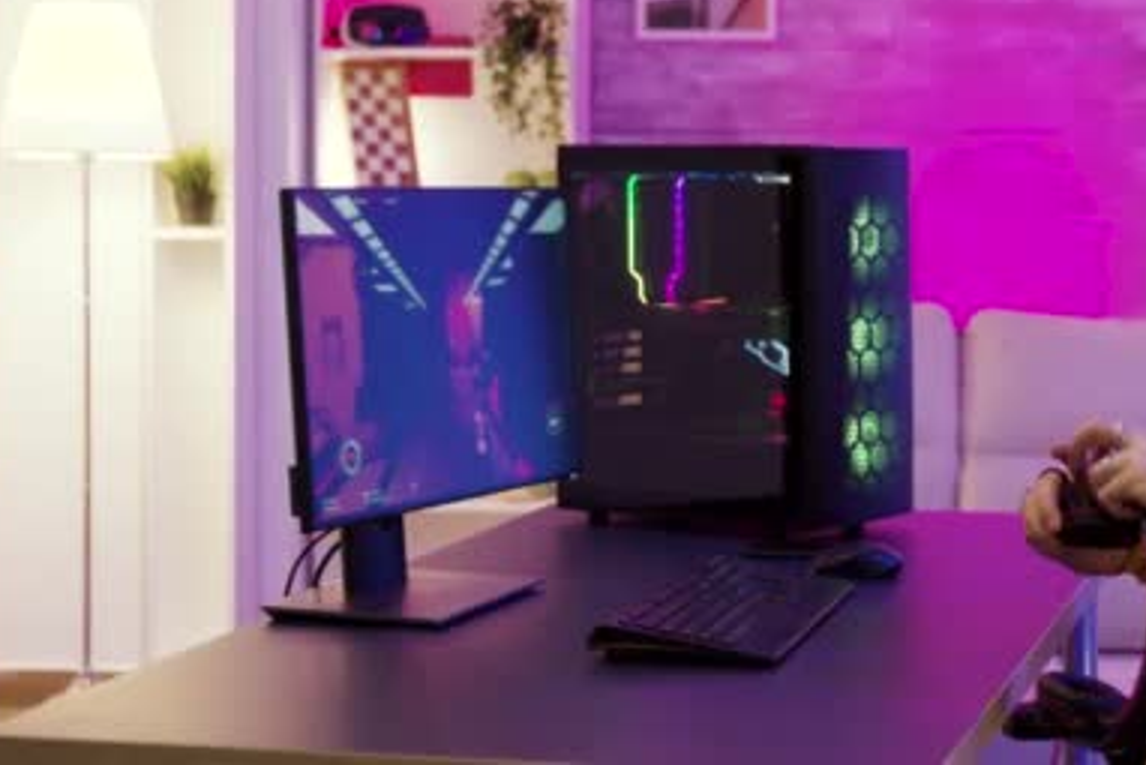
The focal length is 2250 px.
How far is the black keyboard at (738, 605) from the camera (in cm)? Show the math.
Opposite edges: (589, 639), (855, 586)
Physical span ≈ 25.6 cm
Span in the image = √((855 − 589)² + (639 − 586)²) = 271 px
Depth = focal length × physical span ÷ span in the image = 2250 × 25.6 ÷ 271 = 212.5 cm
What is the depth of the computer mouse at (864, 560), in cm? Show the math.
Opposite edges: (813, 561), (904, 561)
Physical span ≈ 10.1 cm
Span in the image = 904 − 813 = 91 px
Depth = focal length × physical span ÷ span in the image = 2250 × 10.1 ÷ 91 = 249.7 cm
